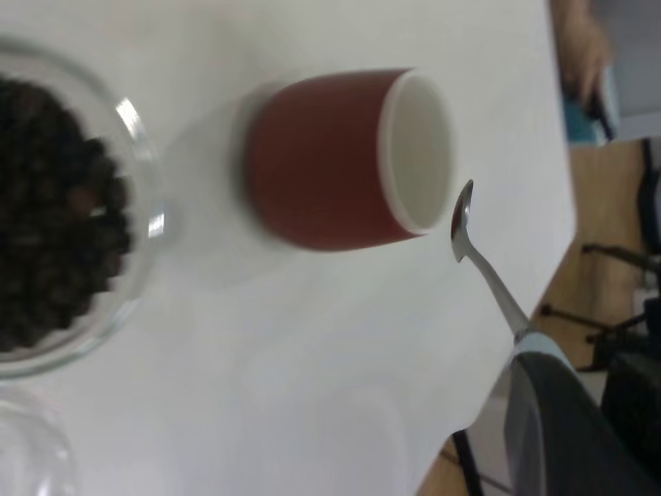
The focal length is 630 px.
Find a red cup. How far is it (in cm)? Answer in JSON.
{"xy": [349, 157], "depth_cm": 29.2}
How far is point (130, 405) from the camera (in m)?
0.281
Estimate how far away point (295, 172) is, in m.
0.310
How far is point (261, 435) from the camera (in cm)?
34.9
